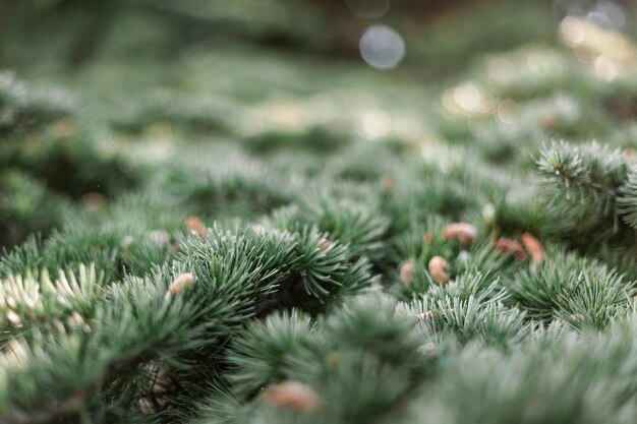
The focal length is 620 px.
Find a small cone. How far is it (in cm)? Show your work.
Position in the image: (292, 397)
Opposite edges: (265, 394), (320, 402)
Apparent size = sqrt((320 - 265)^2 + (402 - 394)^2) = 56 px
Physical size ≈ 3.5 cm
Distance = focal length * physical size / apparent size = 620 * 3.5 / 56 = 38.8 cm
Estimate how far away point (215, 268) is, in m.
0.441
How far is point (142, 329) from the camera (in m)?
0.415
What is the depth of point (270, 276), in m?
0.447
